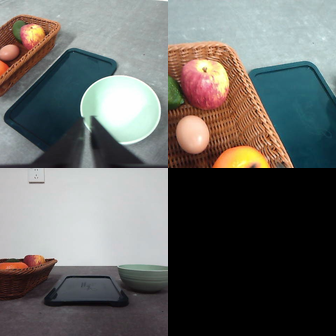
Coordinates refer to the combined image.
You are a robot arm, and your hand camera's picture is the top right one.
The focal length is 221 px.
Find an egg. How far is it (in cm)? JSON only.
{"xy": [192, 134], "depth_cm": 29.9}
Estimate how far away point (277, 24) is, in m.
0.554
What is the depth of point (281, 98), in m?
0.432
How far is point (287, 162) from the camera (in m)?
0.297
